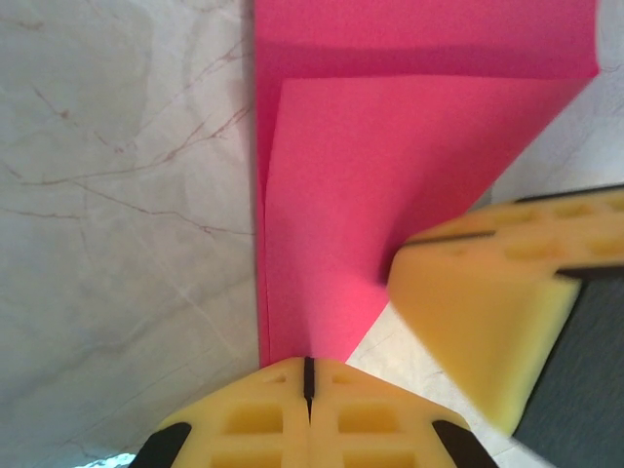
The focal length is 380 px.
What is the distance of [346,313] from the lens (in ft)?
0.305

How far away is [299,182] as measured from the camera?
7.4 cm

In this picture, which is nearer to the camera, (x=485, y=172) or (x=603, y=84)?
(x=485, y=172)

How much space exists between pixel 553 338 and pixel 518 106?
6.9cm

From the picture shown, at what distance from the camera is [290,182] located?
0.073m

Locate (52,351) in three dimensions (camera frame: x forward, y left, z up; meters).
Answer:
(0.061, 0.041, -0.019)

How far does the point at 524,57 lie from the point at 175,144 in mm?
93

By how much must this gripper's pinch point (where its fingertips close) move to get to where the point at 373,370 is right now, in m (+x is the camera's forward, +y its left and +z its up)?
(0.017, -0.019, -0.004)

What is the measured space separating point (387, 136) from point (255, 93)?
1.21 inches

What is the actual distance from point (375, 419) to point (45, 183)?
6.7cm

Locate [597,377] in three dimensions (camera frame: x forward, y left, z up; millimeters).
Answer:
(63, -48, -24)

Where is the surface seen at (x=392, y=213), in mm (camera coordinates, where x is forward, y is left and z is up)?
(90, -20, 5)

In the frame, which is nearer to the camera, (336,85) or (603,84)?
(336,85)

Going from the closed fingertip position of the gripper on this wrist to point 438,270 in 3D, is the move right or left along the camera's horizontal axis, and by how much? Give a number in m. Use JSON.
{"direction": "right", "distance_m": 0.027}

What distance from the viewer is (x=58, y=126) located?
0.052 metres

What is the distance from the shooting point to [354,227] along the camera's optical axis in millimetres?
85

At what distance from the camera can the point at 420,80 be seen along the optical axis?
83 millimetres

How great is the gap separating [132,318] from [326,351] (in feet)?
0.154

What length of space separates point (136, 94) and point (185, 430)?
2.06 inches

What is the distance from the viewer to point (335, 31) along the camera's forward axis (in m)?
0.069

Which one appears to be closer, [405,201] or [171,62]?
[171,62]

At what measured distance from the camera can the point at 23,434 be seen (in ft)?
0.207

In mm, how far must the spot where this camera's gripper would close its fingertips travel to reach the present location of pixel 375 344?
23

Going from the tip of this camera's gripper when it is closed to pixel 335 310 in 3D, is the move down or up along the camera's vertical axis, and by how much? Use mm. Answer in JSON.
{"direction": "up", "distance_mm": 17}

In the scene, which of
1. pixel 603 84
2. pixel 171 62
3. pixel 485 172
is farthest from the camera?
pixel 603 84

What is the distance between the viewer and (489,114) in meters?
0.098

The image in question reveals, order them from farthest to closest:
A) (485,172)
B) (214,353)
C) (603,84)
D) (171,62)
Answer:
1. (603,84)
2. (485,172)
3. (214,353)
4. (171,62)
